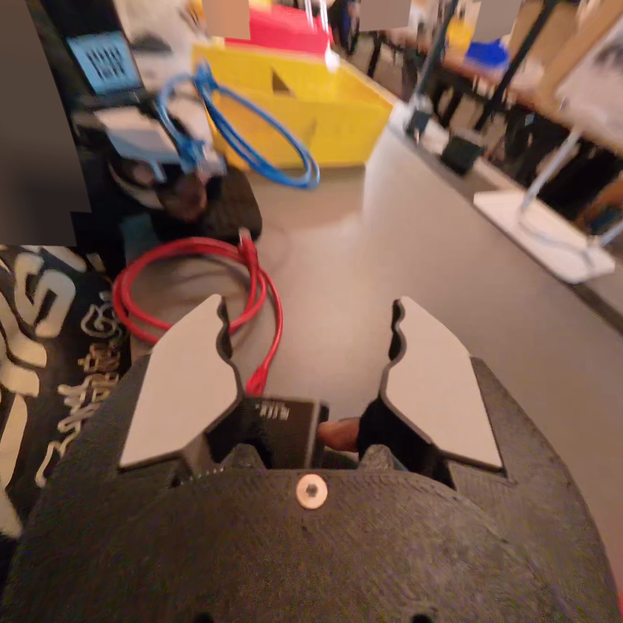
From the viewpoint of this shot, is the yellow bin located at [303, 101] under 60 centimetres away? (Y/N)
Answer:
Y
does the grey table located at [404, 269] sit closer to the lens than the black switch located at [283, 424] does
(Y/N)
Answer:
N
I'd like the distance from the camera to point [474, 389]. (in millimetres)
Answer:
Estimated at 76 millimetres.
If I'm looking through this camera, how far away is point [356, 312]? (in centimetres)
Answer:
29.1 centimetres, roughly.
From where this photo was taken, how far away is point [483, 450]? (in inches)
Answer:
2.4 inches, roughly.
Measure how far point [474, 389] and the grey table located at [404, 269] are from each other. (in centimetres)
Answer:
They're about 29.3 centimetres apart.
